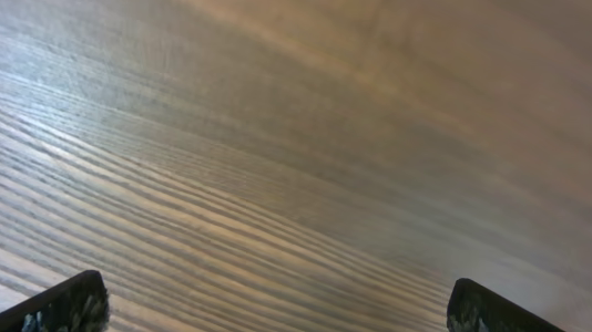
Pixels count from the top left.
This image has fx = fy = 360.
distance from camera to the point at 214,45: 27 cm
depth order the point at 212,12 vs the point at 447,48 - farther: The point at 447,48
the point at 279,185 distance from viewpoint: 27 cm
measured depth of the point at 103,162: 23 cm
3D distance between the point at 103,162 and the point at 279,185: 12 cm
depth separation the point at 288,63 to the point at 524,247: 5 cm
